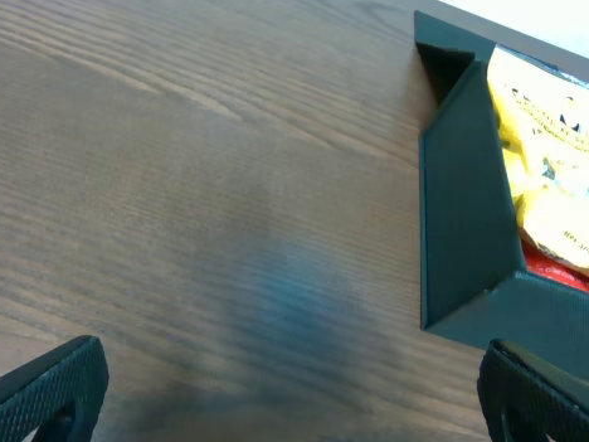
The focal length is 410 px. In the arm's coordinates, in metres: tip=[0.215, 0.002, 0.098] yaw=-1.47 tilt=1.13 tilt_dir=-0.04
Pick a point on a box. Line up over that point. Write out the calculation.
Box: at (486, 301)
Going straight down, the gripper lands at: (217, 437)
Gap right in the image: about 0.118 m
Gap up in the image: about 0.058 m
Image right, in the arm's axes = (cos(yaw), sin(yaw)) = (cos(-1.47), sin(-1.47)) = (0.101, -0.995)
Image up, in the arm's axes = (-sin(yaw), cos(yaw)) = (0.995, 0.101)
Move = gap right * image right + gap up * image up = 0.118 * (0.101, -0.995) + 0.058 * (0.995, 0.101) = (0.070, -0.112) m
Goal = tip + move = (0.215, 0.002) + (0.070, -0.112) = (0.285, -0.110) m
Distance to move = sqrt(0.070^2 + (-0.112)^2) = 0.132 m
Lined up to begin with (within 0.02 m)? 0.132 >= 0.02, so no
